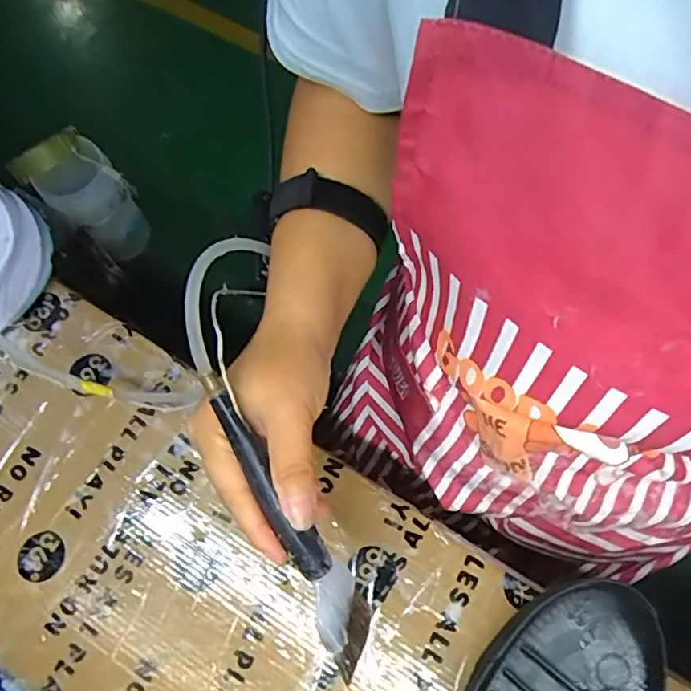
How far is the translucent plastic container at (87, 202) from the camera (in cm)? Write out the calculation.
Opposite edges: (28, 149), (145, 251)
Real size parallel to the image plane ≈ 16.1 cm
Size in pixels = √((145 − 28)² + (251 − 149)²) = 155 px
Focal length ≈ 550 px
Depth = focal length × real size ÷ size in pixels = 550 × 16.1 ÷ 155 = 57.1 cm
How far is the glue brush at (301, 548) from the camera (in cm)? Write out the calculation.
Opposite edges: (213, 371), (353, 671)
Real size parallel to the image plane ≈ 16.0 cm
Size in pixels = √((353 − 213)² + (671 − 371)²) = 331 px
Depth = focal length × real size ÷ size in pixels = 550 × 16.0 ÷ 331 = 26.6 cm
